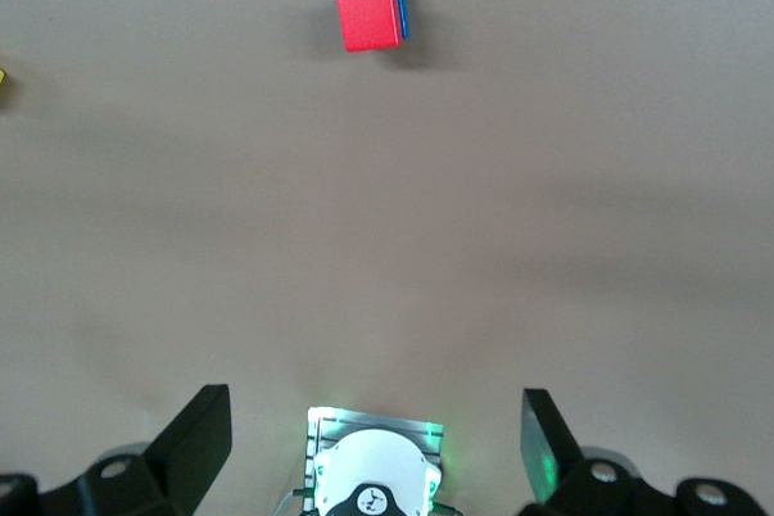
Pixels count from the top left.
**Where is the red block left-right relative to the gripper fingers, and how far? Roughly is fine.**
I'd say 26 mm to the left.

**Distance of the red block from the lens? Roughly is fine.**
About 442 mm.

